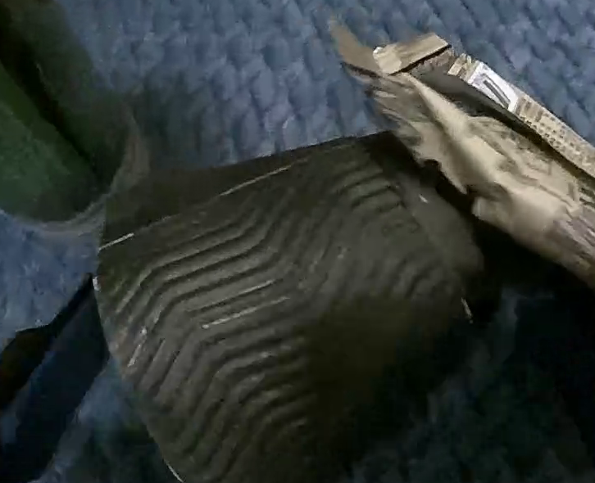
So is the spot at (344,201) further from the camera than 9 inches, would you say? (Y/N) N.
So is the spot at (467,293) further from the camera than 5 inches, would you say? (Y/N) N.
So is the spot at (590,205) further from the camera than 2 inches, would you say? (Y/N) Y.
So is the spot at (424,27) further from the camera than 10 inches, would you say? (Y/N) N.
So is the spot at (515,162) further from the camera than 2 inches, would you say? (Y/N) Y.
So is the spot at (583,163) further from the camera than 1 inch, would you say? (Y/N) Y.
